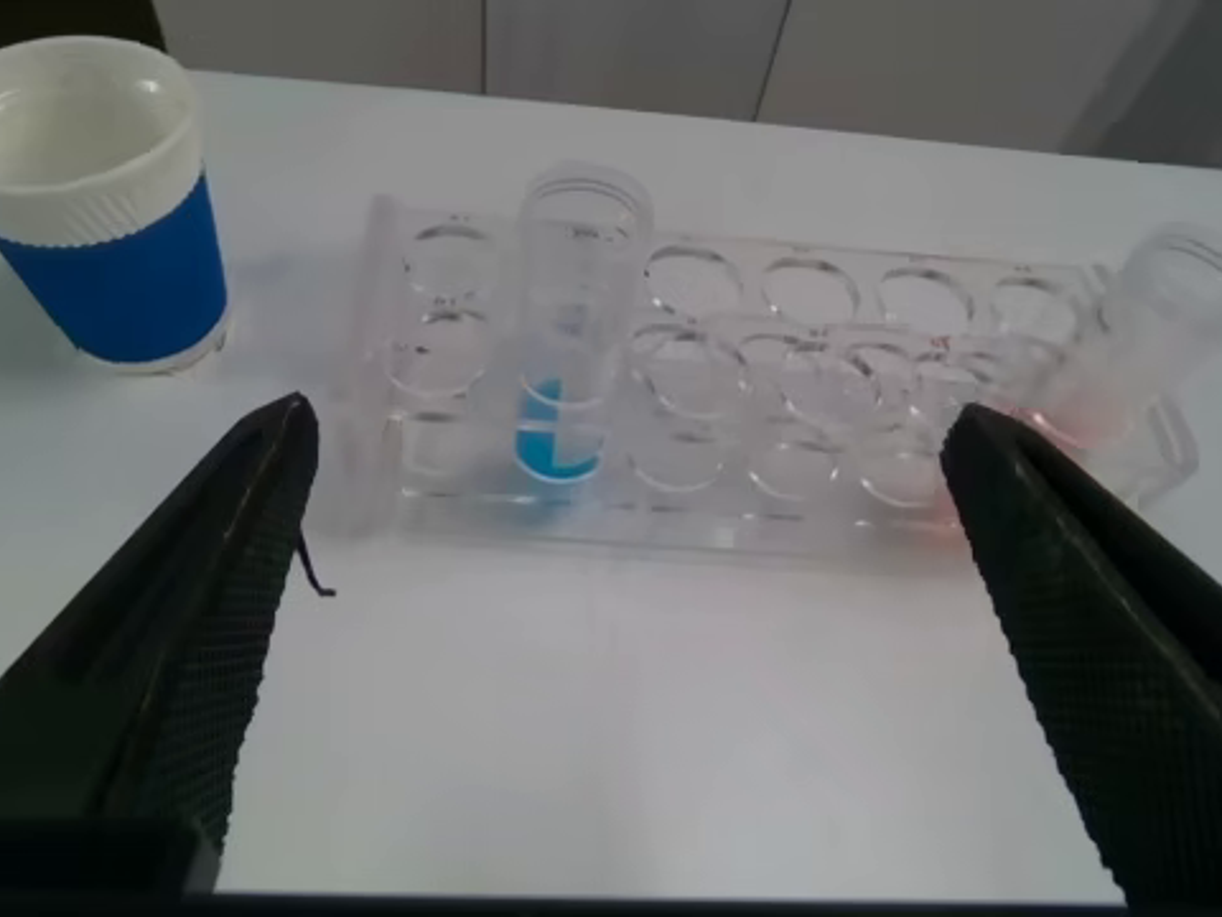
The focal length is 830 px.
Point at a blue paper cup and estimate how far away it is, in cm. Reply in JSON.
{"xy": [77, 189], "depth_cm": 22.4}
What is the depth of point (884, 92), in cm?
100.8
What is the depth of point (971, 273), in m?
0.264
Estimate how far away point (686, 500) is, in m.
0.277
